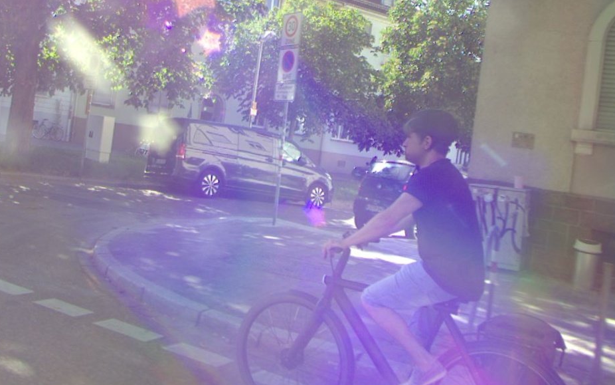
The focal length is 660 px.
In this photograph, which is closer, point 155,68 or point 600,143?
point 600,143

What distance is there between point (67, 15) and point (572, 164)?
12.8 meters

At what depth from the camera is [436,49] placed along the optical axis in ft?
93.3

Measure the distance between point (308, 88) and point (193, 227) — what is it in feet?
55.5

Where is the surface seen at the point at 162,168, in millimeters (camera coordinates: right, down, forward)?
(-3608, -568, 15871)

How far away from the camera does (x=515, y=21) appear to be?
940 centimetres

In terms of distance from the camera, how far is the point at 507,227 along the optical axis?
3310 millimetres

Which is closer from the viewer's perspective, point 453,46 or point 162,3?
point 162,3

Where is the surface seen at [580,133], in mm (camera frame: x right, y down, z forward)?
(3544, -759, 9043)

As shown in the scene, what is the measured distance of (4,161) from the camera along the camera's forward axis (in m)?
15.4

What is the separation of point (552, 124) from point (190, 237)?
519 cm

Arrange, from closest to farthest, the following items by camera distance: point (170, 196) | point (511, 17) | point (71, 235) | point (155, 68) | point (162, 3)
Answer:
point (71, 235)
point (511, 17)
point (170, 196)
point (162, 3)
point (155, 68)

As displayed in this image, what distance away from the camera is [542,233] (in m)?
9.26

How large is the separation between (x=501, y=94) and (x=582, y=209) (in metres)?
1.79

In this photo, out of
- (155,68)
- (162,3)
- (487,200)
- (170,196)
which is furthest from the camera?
(155,68)

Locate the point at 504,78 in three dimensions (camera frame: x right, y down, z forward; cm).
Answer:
(272, -156, 948)

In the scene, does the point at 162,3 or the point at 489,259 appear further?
the point at 162,3

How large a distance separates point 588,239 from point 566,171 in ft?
2.94

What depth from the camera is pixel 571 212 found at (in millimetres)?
9126

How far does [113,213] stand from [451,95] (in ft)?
67.3

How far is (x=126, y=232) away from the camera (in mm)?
9422

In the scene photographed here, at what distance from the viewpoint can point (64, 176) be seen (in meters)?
15.8

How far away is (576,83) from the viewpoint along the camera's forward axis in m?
9.10
